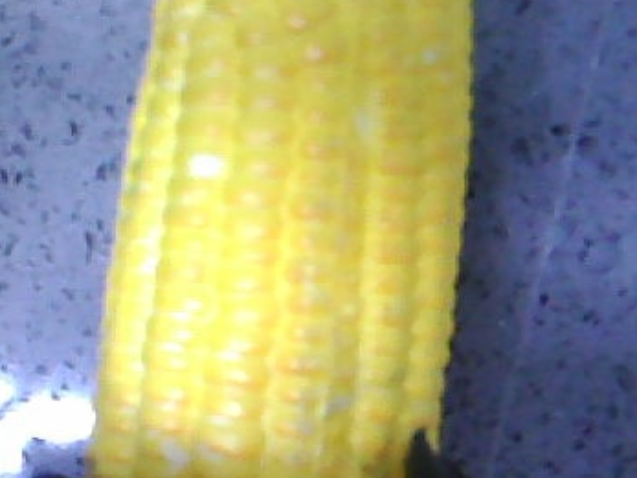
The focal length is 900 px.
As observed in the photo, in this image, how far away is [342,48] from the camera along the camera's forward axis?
4.53 inches

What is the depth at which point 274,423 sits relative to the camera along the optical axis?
0.11m

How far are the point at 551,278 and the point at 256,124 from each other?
6.6 cm

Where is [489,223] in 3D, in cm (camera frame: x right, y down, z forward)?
(2.8, -0.2, 15.4)

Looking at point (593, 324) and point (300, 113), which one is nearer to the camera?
point (300, 113)

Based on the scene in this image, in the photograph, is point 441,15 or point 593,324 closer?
point 441,15

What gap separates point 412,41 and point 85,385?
7.9cm

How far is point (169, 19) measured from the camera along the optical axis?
12.0cm

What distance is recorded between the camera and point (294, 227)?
0.362 feet

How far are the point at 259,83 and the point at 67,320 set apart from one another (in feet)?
0.20

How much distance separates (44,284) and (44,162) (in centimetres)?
2.1

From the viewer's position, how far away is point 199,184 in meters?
0.11

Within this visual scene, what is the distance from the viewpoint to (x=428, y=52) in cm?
12.0

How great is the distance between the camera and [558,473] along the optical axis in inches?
6.06

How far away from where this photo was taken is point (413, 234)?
0.382 feet

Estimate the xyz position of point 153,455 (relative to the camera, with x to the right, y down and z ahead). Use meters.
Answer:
(-0.020, 0.026, 0.107)

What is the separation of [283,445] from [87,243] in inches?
2.45

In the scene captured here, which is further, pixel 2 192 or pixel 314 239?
pixel 2 192

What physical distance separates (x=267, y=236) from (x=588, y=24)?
7.6 centimetres

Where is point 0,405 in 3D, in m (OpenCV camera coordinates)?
(-0.055, 0.029, 0.150)

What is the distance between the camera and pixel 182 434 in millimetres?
107
